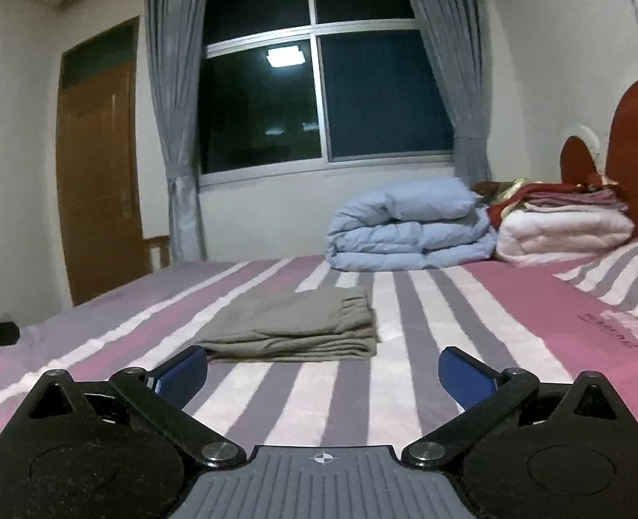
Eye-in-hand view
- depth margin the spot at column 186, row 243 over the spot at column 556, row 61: 0.77 m.
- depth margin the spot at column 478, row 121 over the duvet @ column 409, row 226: 0.67 m.
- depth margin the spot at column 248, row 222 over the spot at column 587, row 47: 1.14 m.
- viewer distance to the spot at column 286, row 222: 2.06 m.
